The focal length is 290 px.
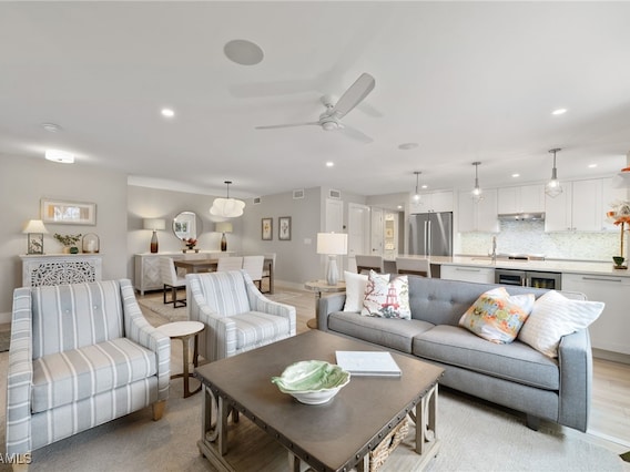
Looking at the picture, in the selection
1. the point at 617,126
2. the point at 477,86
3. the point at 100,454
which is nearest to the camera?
the point at 100,454

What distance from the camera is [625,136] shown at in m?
3.27

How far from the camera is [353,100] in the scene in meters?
1.92

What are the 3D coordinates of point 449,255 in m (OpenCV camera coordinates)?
(2.99, 0.43, 6.49)

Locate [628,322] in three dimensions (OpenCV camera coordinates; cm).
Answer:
(307, 86, 289)

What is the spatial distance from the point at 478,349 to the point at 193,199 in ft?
22.8

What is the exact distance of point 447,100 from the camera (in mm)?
2450

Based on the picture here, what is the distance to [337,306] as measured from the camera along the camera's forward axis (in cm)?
306

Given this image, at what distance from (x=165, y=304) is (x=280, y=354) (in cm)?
405

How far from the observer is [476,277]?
384 cm

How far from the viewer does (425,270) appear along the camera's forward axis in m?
3.90

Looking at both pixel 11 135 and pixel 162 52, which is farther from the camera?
pixel 11 135

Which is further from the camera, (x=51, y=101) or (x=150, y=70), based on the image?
(x=51, y=101)

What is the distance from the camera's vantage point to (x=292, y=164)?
15.0ft

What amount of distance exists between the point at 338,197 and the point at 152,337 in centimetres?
539

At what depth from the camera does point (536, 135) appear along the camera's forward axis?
3244 mm

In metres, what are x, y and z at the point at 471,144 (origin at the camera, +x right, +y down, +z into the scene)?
(1.92, -1.12, 3.59)

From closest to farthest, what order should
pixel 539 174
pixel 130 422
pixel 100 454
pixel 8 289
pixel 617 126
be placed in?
pixel 100 454 < pixel 130 422 < pixel 617 126 < pixel 8 289 < pixel 539 174

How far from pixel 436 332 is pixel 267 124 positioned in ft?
8.12

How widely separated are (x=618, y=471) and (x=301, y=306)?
4049 mm

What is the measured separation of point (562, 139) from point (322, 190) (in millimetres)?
4060

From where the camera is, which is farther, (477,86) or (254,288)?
(254,288)

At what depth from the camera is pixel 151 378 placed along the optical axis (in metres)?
1.87
